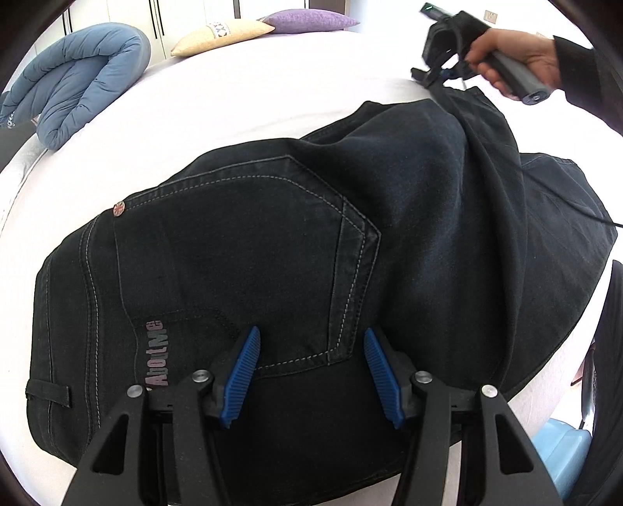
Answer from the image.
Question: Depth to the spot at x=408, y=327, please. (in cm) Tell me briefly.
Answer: The spot at x=408, y=327 appears at a camera distance of 11.3 centimetres.

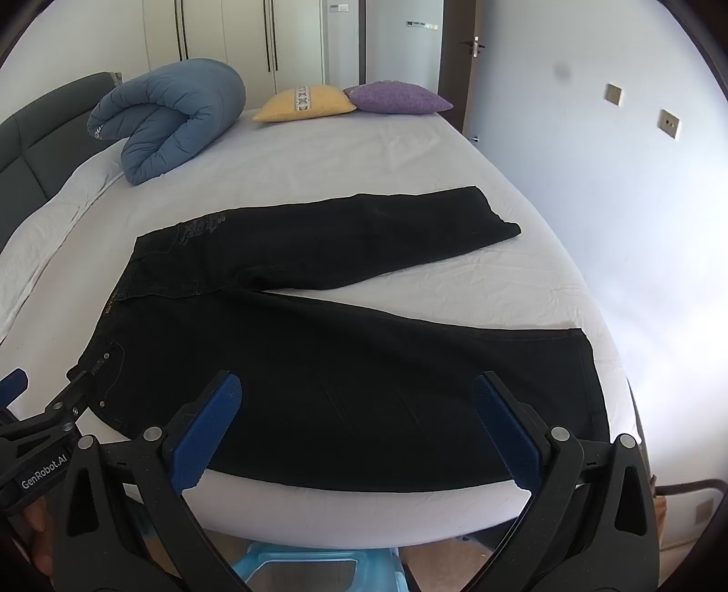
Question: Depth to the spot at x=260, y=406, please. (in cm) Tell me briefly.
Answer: The spot at x=260, y=406 appears at a camera distance of 28.3 centimetres.

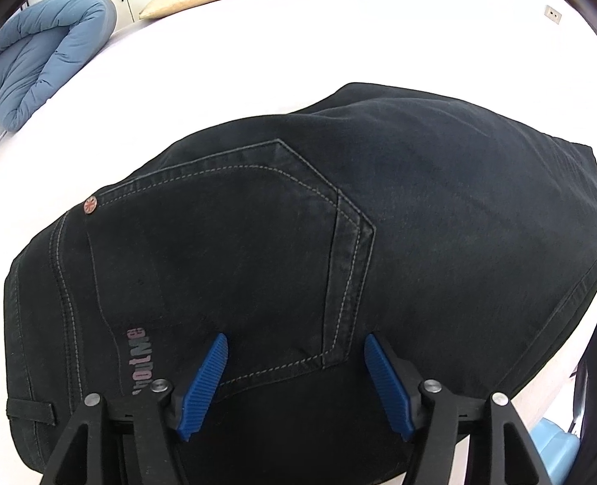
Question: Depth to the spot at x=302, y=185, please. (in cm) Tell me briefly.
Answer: The spot at x=302, y=185 appears at a camera distance of 13.3 centimetres.

